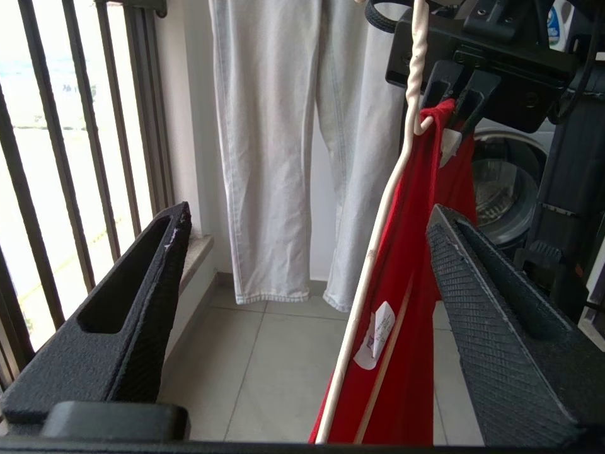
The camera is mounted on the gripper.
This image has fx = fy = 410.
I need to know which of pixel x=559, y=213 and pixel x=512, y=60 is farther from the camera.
pixel x=559, y=213
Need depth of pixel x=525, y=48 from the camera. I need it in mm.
271
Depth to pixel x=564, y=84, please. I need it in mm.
271
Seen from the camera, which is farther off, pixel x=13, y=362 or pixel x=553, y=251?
pixel x=13, y=362
